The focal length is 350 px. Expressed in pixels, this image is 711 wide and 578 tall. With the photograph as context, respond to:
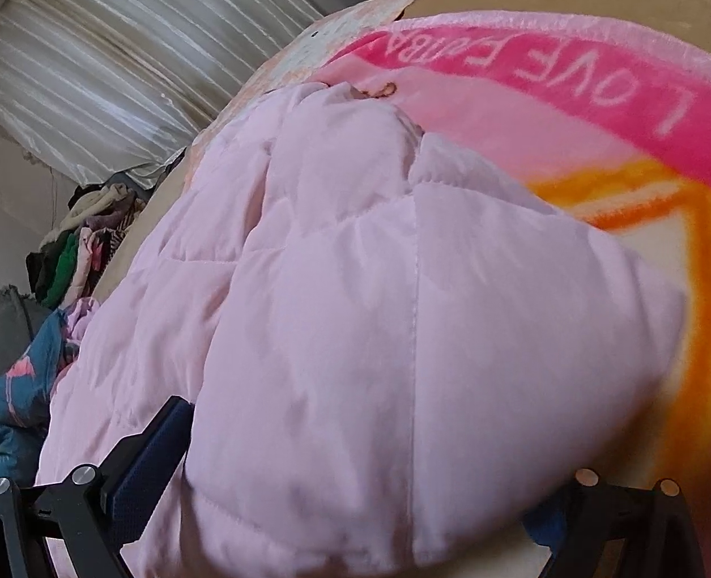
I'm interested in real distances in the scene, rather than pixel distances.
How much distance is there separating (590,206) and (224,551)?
0.175 metres

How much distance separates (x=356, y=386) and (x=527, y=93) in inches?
8.05

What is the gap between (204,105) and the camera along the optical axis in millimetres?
2009

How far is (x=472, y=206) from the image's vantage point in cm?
7.8

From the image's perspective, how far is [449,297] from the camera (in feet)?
0.219

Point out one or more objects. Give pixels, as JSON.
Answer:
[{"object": "blanket", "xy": [622, 120]}]

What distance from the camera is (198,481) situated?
7.6 cm

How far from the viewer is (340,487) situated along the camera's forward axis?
2.34 inches

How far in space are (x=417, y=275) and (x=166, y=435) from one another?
0.078m

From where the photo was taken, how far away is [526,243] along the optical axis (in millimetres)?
70

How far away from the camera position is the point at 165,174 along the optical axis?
200.3cm

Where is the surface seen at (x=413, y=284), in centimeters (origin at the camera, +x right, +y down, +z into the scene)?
(1.2, -0.1, 7.0)

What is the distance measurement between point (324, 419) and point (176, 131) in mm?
2612

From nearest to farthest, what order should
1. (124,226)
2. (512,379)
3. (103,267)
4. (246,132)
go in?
(512,379)
(246,132)
(103,267)
(124,226)

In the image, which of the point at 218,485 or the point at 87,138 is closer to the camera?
the point at 218,485

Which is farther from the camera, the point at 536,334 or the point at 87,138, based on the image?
the point at 87,138

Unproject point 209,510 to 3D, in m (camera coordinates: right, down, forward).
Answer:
(-0.040, 0.061, 0.075)

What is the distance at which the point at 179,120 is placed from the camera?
1984 mm
